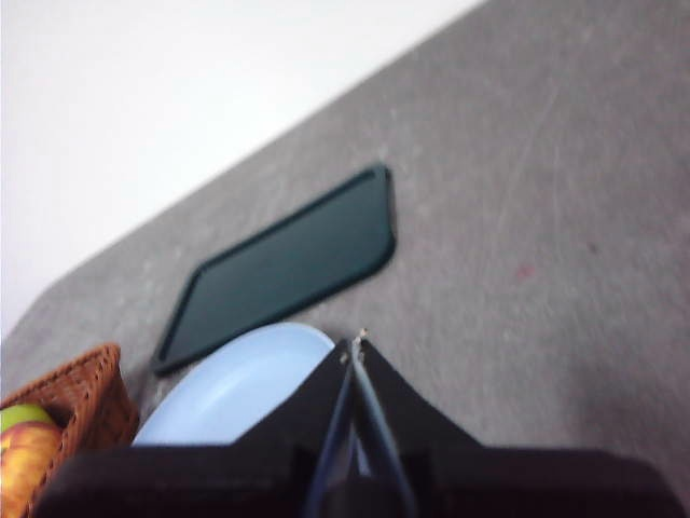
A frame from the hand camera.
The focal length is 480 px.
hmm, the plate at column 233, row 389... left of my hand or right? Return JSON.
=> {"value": "left"}
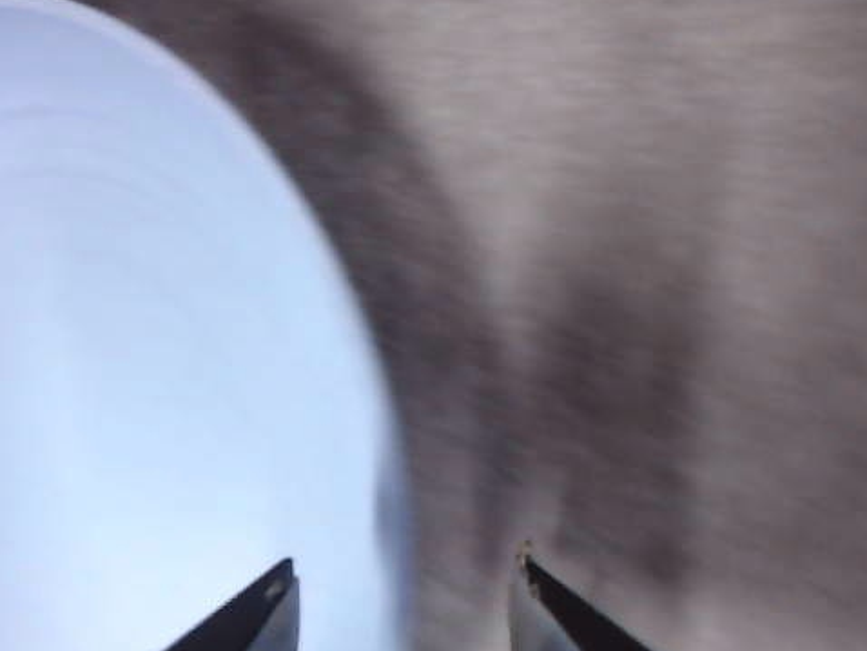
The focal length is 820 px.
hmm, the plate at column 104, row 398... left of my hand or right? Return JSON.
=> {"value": "left"}
